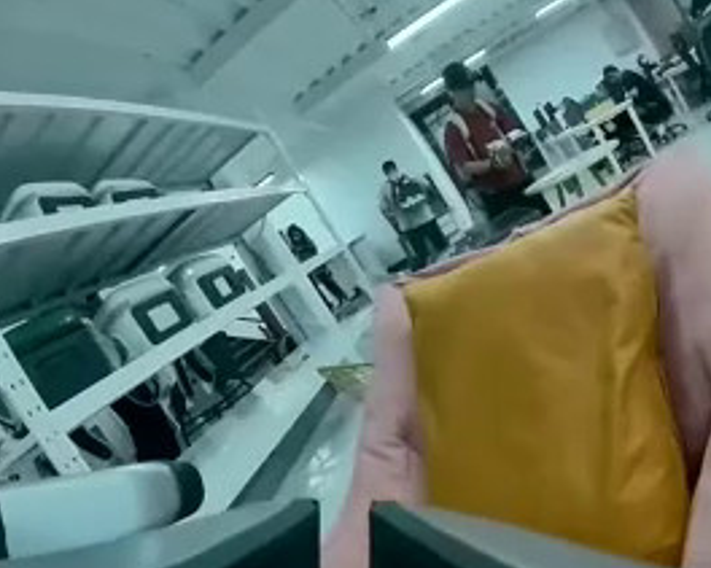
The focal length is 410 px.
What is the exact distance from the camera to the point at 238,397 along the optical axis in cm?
206.1

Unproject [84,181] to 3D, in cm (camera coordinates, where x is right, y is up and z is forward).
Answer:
(-117.4, 46.0, 155.4)

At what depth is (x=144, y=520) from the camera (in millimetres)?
112

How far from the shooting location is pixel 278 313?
105.03 inches

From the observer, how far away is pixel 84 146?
1.339 meters

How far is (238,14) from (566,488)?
3.433 m

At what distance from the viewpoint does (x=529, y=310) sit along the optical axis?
48.5 cm

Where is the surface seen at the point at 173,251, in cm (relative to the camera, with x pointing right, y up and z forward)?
(-89.2, 16.6, 189.2)

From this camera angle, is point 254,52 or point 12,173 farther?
point 254,52

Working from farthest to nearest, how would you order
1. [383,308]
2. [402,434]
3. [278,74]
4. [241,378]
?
[278,74], [241,378], [383,308], [402,434]

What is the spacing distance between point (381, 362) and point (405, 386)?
0.072 metres

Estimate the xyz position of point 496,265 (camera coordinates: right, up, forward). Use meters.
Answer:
(0.194, 0.027, 0.542)

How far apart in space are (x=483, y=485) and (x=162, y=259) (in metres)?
1.848

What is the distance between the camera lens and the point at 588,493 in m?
0.376

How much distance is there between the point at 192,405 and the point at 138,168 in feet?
3.829

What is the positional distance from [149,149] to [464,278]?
1.682 meters

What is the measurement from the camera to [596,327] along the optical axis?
0.423m

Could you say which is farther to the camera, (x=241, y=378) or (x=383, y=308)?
(x=241, y=378)

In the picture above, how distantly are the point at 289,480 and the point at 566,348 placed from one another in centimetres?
170.4

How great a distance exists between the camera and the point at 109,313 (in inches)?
44.16

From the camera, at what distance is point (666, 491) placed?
33.9 cm

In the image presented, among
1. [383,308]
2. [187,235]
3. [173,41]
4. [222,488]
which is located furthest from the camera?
[173,41]

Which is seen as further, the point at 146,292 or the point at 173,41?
the point at 173,41
